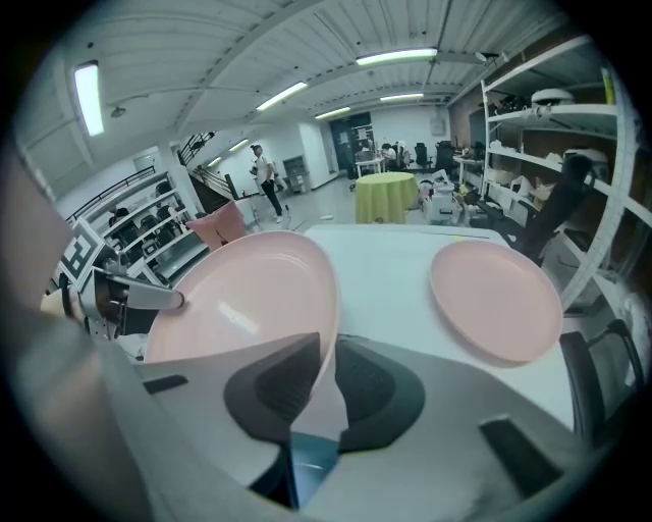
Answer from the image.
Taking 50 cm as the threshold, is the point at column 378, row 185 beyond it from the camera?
yes
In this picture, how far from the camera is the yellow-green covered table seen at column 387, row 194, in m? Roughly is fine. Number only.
1.28
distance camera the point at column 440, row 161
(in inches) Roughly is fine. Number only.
119
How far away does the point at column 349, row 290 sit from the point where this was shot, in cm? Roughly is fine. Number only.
28
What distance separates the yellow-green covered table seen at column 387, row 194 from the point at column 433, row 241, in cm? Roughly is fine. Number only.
113
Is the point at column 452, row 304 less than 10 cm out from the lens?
no
